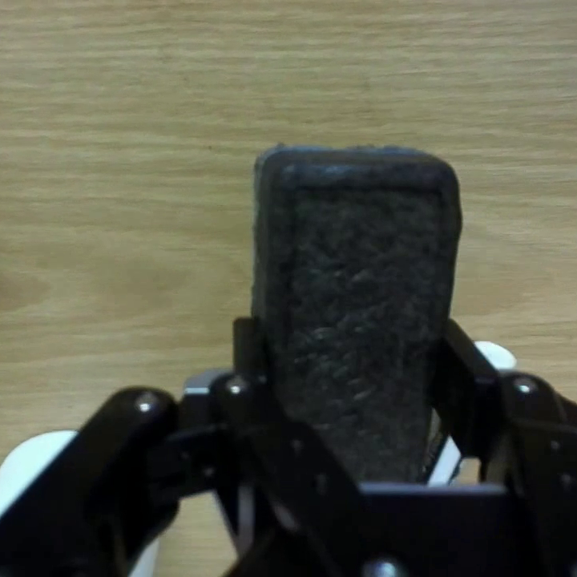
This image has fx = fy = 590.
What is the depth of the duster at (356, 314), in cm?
15.4
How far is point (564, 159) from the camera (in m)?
0.228
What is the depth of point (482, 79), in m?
0.217
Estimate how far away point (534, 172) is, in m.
0.231
